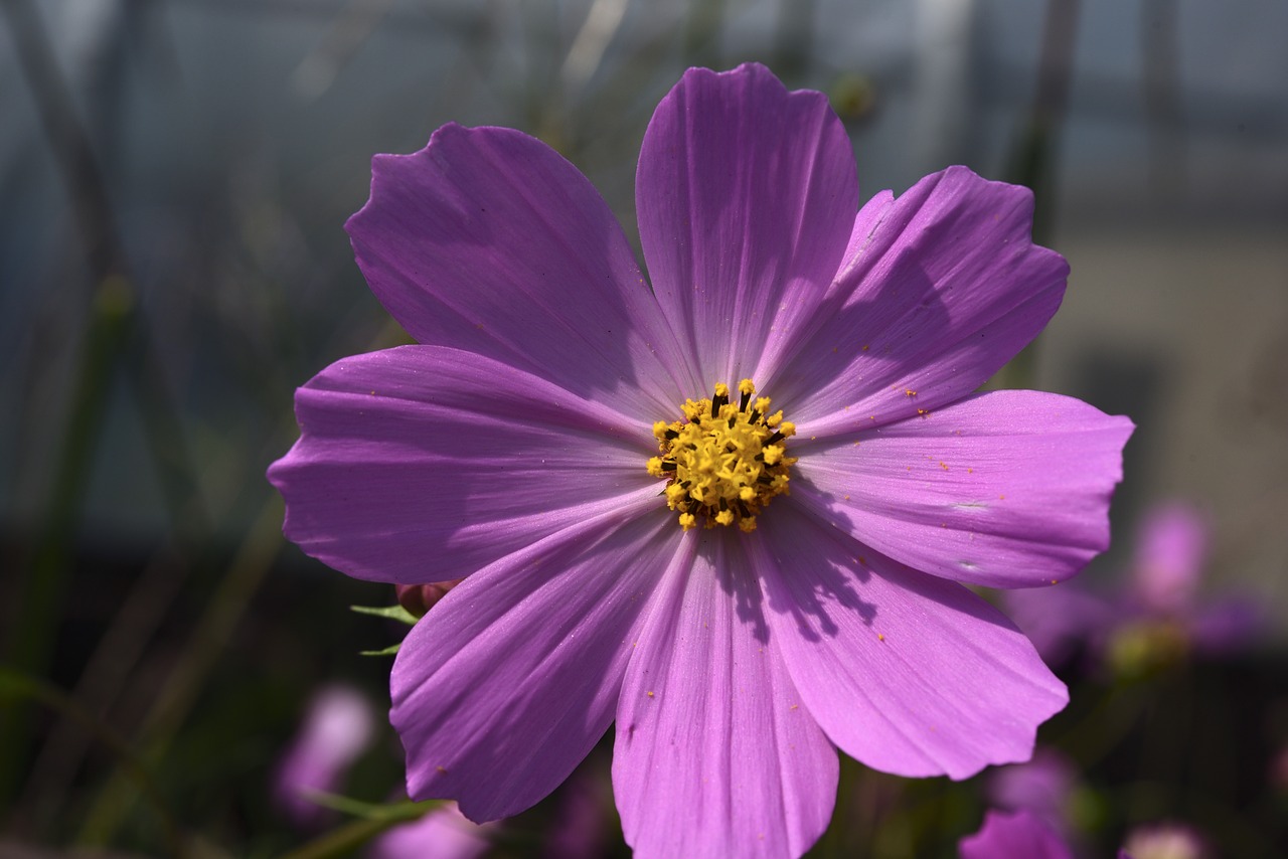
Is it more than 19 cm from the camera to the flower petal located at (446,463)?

Nope

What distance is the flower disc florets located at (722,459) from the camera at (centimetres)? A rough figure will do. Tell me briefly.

About 15 cm from the camera.

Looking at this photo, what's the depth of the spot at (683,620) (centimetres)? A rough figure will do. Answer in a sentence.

The camera is 14 cm from the spot at (683,620).

